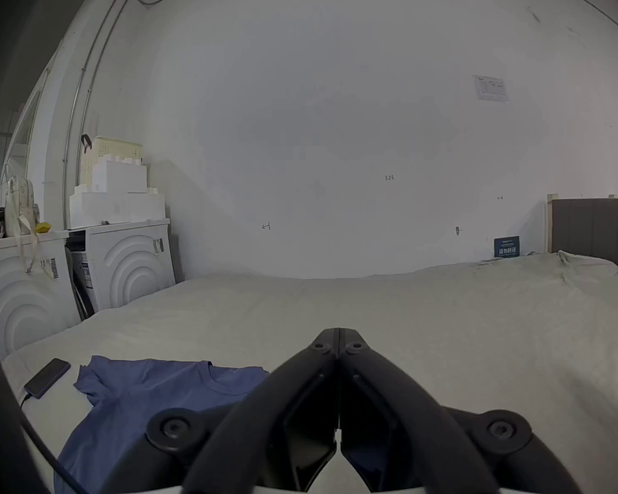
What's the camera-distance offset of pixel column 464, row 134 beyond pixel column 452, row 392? 63.7 cm
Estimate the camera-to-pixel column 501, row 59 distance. 77.0 cm
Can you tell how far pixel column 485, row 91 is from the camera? 85.7 cm
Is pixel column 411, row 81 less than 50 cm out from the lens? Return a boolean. false
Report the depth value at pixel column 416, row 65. 92.3 cm
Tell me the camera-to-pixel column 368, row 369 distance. 7.6 cm
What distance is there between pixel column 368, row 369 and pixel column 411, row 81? 135.1 cm
